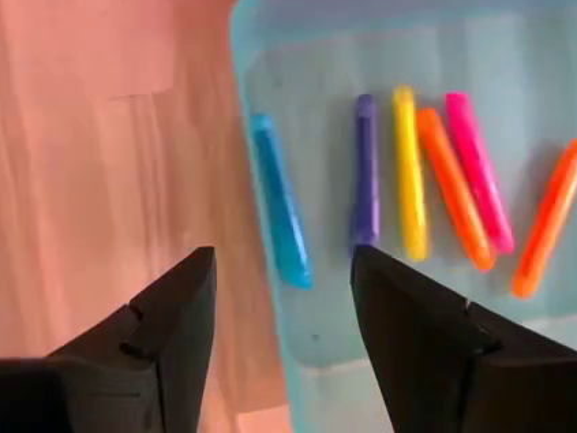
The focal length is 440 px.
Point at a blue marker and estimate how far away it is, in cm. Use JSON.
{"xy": [288, 242], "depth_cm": 21.8}
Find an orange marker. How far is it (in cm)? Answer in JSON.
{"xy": [561, 193], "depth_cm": 22.7}
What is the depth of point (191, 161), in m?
0.218
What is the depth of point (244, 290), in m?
0.224
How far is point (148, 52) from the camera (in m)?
0.214
